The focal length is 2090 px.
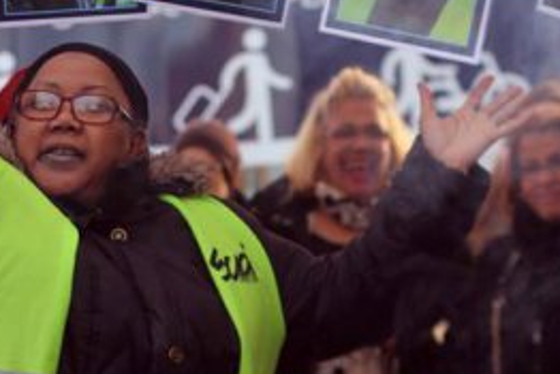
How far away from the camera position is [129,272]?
141 inches

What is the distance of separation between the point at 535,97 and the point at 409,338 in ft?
2.72

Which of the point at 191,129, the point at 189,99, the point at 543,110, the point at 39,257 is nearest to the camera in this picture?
the point at 39,257

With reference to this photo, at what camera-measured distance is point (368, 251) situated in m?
3.78

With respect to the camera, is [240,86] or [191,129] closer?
[191,129]

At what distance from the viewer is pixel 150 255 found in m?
3.63

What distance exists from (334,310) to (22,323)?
64cm

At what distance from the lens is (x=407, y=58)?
1182 centimetres

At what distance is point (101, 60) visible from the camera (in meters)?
3.73

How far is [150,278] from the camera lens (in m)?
3.58

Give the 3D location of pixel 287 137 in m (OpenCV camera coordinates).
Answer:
(0.04, -0.27, 11.36)

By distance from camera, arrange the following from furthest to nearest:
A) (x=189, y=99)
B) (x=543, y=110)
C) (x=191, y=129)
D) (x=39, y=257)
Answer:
(x=189, y=99)
(x=191, y=129)
(x=543, y=110)
(x=39, y=257)

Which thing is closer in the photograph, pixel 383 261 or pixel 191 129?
pixel 383 261

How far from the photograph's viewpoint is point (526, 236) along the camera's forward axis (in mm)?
6112

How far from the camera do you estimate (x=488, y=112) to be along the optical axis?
3829 millimetres

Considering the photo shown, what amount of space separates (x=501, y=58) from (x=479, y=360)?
503cm

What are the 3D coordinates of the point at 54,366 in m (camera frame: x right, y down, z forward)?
(-0.37, 0.30, 3.44)

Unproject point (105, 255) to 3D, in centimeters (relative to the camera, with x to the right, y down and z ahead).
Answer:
(-30, 12, 359)

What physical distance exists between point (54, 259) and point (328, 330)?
0.59m

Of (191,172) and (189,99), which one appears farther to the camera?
(189,99)

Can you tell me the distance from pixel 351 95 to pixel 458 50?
2630mm

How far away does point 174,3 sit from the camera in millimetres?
4115

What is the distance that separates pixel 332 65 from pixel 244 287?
25.1 ft
